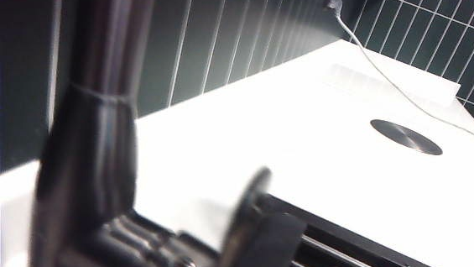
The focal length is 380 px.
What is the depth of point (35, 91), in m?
0.214
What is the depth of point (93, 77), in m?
0.134
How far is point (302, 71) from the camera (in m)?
0.998
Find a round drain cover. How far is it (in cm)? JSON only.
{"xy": [401, 134], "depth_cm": 84.5}
